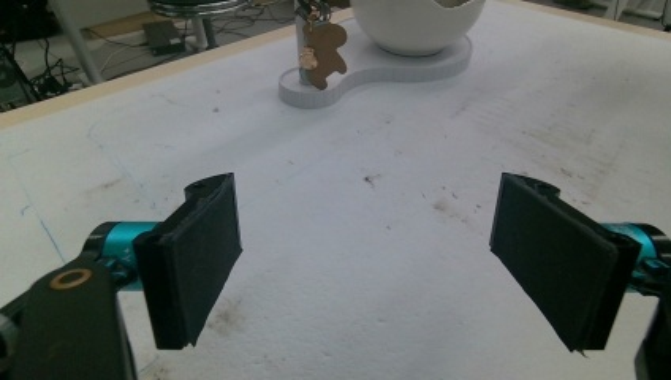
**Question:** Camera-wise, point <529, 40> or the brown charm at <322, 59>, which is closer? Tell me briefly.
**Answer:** The brown charm at <322, 59>, by the look of it.

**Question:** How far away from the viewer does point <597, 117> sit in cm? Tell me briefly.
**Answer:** Somewhere near 31.0 cm.

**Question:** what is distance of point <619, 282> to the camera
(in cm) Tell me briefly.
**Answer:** 6.7 cm or so.

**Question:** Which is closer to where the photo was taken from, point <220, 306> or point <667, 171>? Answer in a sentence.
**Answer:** Point <220, 306> is the nearer one.

